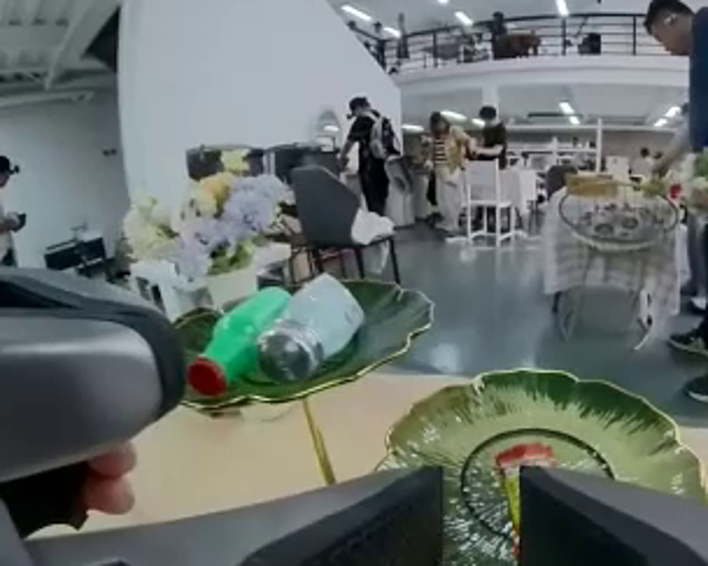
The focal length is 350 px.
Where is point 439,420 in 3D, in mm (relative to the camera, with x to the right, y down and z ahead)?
(56, 98, 236)

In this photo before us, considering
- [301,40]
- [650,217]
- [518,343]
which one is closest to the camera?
[650,217]

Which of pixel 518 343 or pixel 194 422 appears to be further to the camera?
pixel 518 343

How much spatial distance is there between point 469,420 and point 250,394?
0.15 meters

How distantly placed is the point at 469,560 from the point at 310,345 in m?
0.14

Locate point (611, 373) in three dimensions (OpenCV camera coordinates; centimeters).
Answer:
(99.6, 37.5, 111.6)

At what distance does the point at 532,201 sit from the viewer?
3.45m

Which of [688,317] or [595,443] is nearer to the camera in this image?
[595,443]

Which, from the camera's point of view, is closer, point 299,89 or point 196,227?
point 196,227

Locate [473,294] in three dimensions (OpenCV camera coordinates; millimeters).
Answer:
(769, 76, 2214)

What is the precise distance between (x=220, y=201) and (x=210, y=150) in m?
2.22

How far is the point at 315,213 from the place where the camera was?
6.332ft

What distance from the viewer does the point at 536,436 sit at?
0.702 ft

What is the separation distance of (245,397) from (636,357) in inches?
63.70

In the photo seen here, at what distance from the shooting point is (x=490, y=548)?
0.15m

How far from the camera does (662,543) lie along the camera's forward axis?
4.1cm

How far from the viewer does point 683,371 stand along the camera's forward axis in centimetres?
99.2

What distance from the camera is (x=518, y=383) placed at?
0.823 ft

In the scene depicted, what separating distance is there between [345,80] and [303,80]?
0.82 m

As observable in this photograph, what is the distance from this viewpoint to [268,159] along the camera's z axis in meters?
2.87

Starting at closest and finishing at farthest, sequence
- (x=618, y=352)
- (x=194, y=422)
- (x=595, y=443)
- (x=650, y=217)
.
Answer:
(x=595, y=443), (x=194, y=422), (x=650, y=217), (x=618, y=352)

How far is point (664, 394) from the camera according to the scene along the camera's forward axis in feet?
3.01

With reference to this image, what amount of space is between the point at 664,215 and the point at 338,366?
1.53m
